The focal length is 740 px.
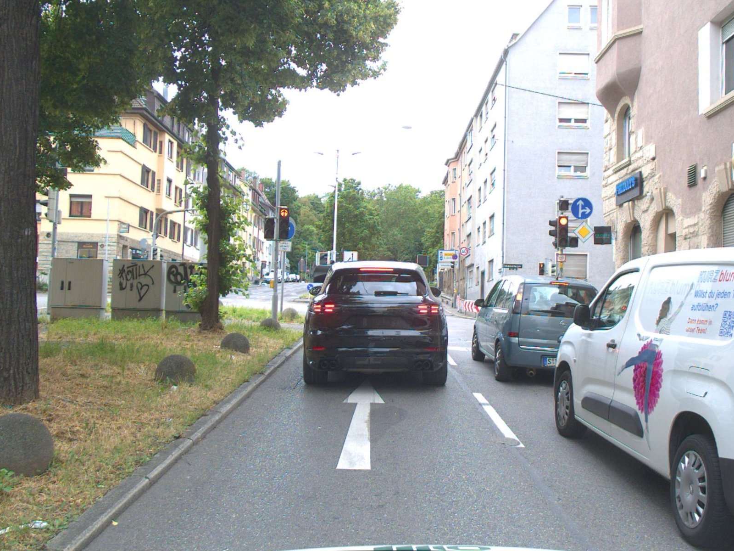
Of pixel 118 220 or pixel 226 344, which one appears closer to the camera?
pixel 226 344

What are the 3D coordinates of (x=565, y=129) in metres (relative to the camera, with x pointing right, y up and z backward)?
(11.04, 7.77, -40.86)

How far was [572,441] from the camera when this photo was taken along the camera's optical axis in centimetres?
722

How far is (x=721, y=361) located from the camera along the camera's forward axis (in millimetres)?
4396

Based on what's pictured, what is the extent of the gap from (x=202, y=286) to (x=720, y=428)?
11.9 m

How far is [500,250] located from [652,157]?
79.6 ft

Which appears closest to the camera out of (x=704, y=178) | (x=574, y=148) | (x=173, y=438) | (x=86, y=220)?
(x=173, y=438)

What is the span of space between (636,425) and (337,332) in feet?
15.5

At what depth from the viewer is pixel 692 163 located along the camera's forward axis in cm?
1626

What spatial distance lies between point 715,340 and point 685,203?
13.1 metres

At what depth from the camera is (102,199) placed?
51.4 meters

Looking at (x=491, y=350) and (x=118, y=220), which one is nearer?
(x=491, y=350)

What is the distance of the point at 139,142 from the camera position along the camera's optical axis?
55021 millimetres

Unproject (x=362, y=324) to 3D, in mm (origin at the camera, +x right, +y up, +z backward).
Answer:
(-58, -607, -9526)

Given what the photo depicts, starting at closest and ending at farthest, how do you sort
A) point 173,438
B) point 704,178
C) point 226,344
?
1. point 173,438
2. point 226,344
3. point 704,178

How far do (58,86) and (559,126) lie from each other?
35.4 metres

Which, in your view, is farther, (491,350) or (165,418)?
(491,350)

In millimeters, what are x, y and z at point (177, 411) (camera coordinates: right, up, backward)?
(-1871, -1277, -7385)

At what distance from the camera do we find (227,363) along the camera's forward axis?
11.1m

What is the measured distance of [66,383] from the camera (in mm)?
8035

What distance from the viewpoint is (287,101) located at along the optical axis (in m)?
16.2

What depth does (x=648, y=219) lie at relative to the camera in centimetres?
1885

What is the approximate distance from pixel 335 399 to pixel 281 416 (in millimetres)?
1228
